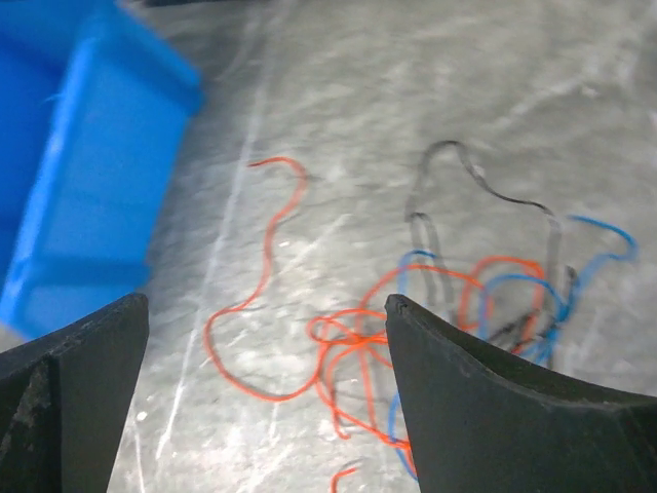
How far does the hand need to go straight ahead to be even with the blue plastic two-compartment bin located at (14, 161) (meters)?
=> 0.202
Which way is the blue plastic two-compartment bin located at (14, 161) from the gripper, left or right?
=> left
